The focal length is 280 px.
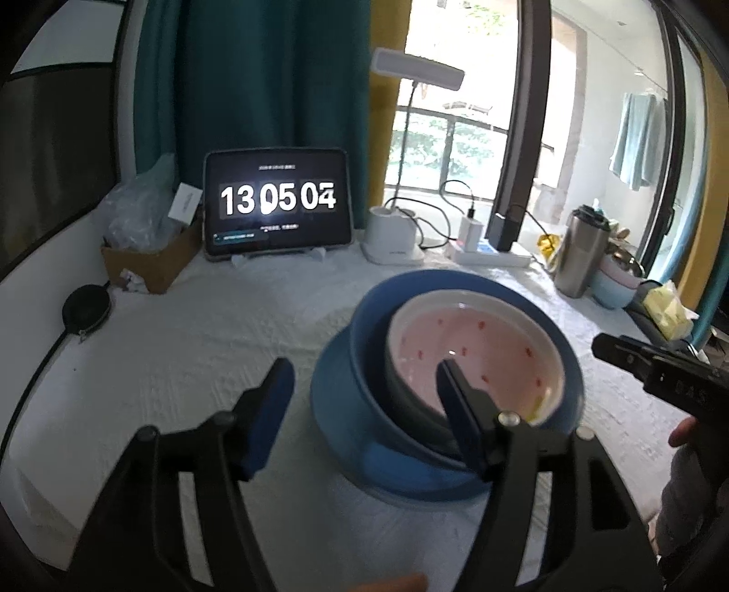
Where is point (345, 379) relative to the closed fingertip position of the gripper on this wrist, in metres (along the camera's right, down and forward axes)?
(-0.014, 0.034, 0.087)

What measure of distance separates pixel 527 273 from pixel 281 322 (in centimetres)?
46.1

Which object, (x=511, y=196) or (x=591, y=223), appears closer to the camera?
(x=591, y=223)

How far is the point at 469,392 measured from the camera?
0.088m

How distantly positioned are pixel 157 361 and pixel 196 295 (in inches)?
4.72

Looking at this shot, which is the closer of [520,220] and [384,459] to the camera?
[384,459]

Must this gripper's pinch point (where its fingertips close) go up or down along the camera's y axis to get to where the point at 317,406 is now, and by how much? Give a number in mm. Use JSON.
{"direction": "down", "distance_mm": 45}

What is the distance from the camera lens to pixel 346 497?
16.0cm

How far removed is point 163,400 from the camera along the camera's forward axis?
7.70 inches

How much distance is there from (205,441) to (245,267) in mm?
369

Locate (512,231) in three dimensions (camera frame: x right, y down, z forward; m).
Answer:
(0.291, -0.121, 0.478)

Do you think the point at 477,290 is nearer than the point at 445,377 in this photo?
No

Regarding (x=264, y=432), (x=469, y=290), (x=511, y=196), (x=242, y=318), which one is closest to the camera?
(x=264, y=432)

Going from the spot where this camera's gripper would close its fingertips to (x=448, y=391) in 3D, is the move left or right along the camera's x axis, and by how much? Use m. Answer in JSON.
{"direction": "right", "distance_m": 0.033}

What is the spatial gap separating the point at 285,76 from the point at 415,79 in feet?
0.718

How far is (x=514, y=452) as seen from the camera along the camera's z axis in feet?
0.191

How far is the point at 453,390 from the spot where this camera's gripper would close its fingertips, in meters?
0.050

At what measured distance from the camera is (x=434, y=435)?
126mm

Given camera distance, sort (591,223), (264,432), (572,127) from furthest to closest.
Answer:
(572,127)
(591,223)
(264,432)

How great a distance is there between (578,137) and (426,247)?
227.9 centimetres

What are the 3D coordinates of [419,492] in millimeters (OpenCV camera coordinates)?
(37, 130, 146)

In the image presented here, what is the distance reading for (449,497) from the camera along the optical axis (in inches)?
5.45

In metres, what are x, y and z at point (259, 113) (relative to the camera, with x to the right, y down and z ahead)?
(-0.178, -0.310, 0.383)

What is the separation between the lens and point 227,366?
9.63 inches

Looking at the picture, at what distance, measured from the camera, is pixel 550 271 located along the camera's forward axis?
0.467 metres

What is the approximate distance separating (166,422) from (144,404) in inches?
1.40

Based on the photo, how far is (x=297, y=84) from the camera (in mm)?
370
